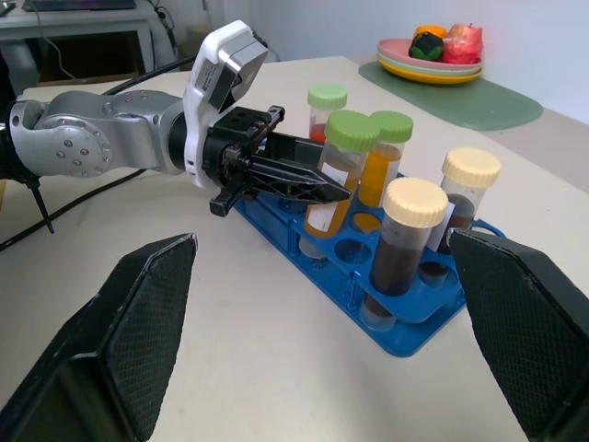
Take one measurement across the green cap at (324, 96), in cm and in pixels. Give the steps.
Real size ≈ 3.3 cm
Edge pixels: (307, 96), (347, 96)
Size in pixels = 347 − 307 = 40 px
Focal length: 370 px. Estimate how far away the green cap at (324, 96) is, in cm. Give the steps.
Depth = focal length × real size / size in pixels = 370 × 3.3 / 40 = 30.5 cm
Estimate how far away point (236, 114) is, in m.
0.278
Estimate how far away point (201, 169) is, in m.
0.268
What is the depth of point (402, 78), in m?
0.705
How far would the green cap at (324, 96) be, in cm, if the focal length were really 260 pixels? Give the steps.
Depth = focal length × real size / size in pixels = 260 × 3.3 / 40 = 21.4 cm
